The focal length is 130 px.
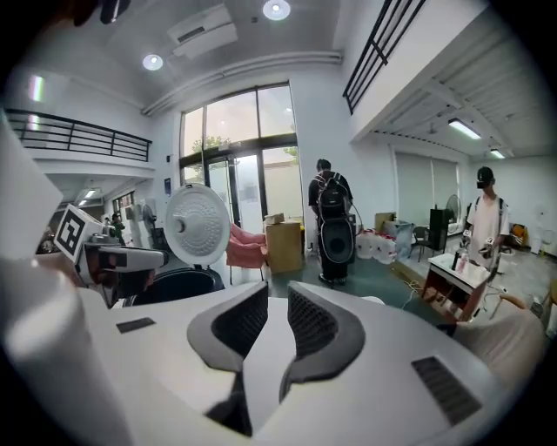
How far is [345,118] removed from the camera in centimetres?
237.1

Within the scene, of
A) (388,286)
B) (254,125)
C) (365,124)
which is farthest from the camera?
(254,125)

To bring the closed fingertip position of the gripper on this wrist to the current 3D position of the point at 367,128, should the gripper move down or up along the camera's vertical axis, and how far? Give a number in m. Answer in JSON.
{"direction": "up", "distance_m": 1.646}

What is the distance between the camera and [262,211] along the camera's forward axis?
10.580 ft

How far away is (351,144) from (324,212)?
2210mm

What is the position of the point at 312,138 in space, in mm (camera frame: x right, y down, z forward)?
(698, -1758, 2590)

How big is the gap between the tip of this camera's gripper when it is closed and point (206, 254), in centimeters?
36.5

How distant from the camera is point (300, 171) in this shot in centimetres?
275.5

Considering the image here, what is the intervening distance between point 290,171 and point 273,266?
219.4 cm

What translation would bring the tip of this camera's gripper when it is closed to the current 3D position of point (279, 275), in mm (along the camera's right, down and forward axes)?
(2, 814, 1814)

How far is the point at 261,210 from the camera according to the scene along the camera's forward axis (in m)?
3.23

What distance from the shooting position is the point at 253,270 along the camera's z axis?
2136mm

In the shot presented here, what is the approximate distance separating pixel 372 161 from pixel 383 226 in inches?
58.23

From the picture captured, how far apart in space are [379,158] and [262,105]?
3.19 meters

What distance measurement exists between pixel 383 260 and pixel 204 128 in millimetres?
5400

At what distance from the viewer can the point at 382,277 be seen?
1516 mm

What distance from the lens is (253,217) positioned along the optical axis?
331.0 centimetres

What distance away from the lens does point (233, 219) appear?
338.1 centimetres

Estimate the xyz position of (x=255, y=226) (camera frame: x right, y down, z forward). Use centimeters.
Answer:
(-63.5, 17.9, 334.0)

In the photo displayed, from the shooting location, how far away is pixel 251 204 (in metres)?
3.27

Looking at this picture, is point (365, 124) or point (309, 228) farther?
point (309, 228)

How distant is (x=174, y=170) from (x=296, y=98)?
3908 mm

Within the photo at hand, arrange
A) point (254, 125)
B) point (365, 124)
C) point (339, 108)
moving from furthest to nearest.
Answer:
point (254, 125) → point (339, 108) → point (365, 124)

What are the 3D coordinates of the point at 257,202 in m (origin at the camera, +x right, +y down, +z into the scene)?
(-0.574, -0.414, 3.243)

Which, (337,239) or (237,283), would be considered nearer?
(337,239)

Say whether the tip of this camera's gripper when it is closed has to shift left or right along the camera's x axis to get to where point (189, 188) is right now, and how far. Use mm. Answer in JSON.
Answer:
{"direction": "left", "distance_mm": 284}

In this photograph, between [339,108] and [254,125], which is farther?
[254,125]
